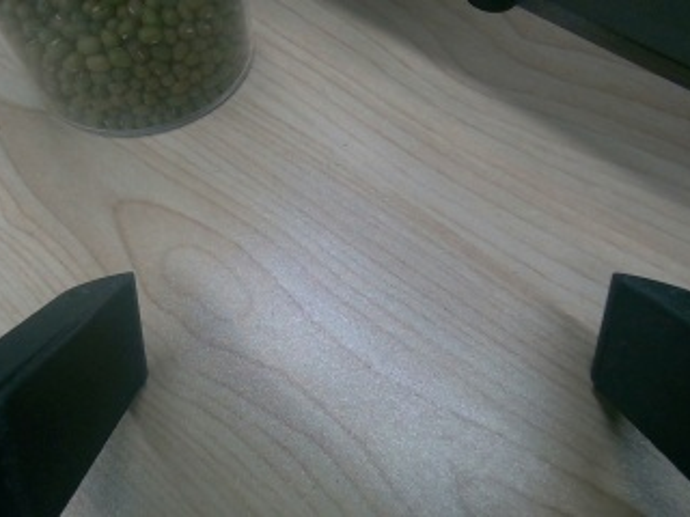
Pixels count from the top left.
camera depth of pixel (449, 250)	0.097 m
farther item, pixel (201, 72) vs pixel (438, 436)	pixel (201, 72)
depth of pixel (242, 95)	0.116 m
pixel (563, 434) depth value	0.081 m
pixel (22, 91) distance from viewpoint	0.115 m
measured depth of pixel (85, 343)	0.062 m
